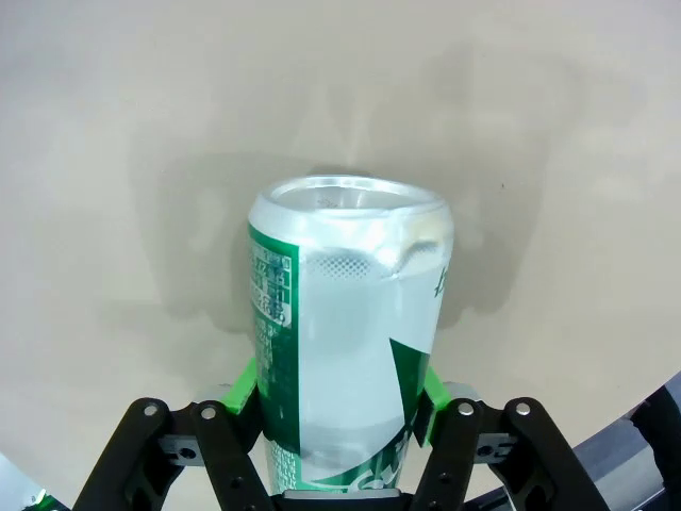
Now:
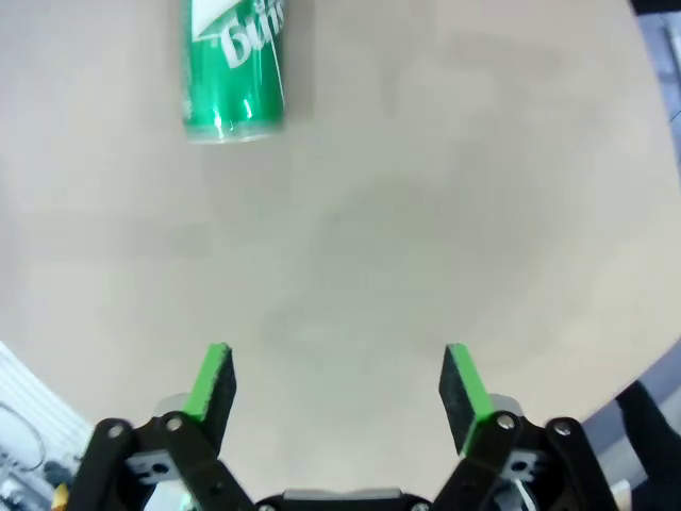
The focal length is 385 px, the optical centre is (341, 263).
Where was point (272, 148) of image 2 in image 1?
out of view
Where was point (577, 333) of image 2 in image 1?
[599, 180]
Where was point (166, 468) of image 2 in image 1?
on the gripper
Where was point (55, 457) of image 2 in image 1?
out of view
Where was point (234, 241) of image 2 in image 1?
out of view
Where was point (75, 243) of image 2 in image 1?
out of view
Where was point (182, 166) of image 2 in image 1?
out of view
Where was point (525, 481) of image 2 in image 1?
on the gripper
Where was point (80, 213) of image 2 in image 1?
out of view
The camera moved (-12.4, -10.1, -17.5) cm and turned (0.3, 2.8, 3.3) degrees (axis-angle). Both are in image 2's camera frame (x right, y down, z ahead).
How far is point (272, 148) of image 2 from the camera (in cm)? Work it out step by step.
Match in image 1: out of view, so can't triangulate
Depth ≈ 21.4 cm
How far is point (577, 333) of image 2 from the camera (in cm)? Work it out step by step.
Match in image 1: (599, 180)
Lens distortion: too large to triangulate
Depth ≈ 30.3 cm
